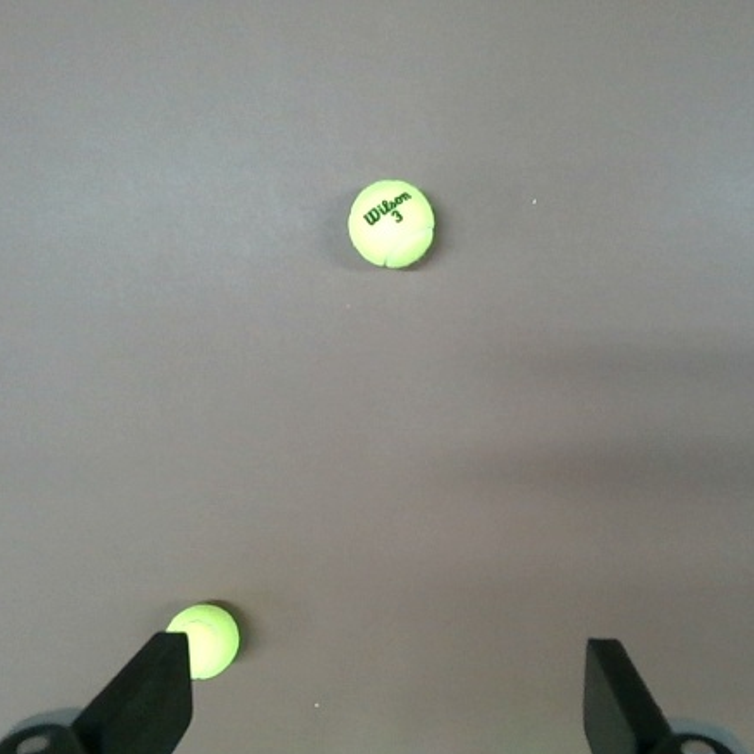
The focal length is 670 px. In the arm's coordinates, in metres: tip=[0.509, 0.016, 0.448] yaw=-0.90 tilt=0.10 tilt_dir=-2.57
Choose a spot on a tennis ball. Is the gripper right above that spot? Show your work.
Tennis ball: at (393, 215)
Going straight down, the gripper lands at: (424, 399)
Offset right in the picture ≈ -0.019 m
Offset up in the picture ≈ 0.153 m
Picture right, in the arm's axes = (cos(yaw), sin(yaw)) = (cos(-0.90), sin(-0.90)) = (0.622, -0.783)
Picture up, in the arm's axes = (-sin(yaw), cos(yaw)) = (0.783, 0.622)
Move = offset right * picture right + offset up * picture up = -0.019 * (0.622, -0.783) + 0.153 * (0.783, 0.622) = (0.108, 0.110) m
Target = tip + move = (0.509, 0.016) + (0.108, 0.110) = (0.617, 0.126) m
Distance to move = sqrt(0.108^2 + 0.110^2) = 0.154 m
Lined up (within 0.02 m)? 0.154 >= 0.02, so no
